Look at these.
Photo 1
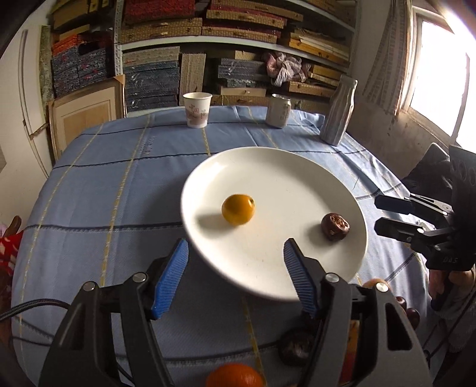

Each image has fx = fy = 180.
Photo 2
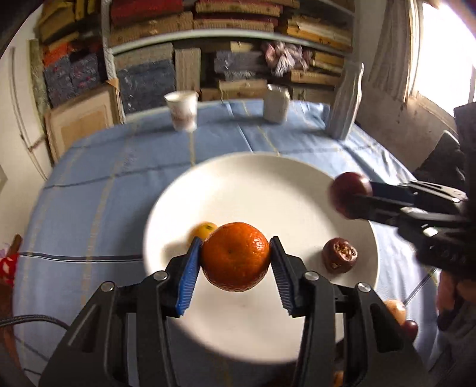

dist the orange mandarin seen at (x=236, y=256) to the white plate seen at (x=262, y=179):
174 mm
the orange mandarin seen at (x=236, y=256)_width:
42 mm
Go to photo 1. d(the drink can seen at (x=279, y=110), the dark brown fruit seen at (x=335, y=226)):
368 mm
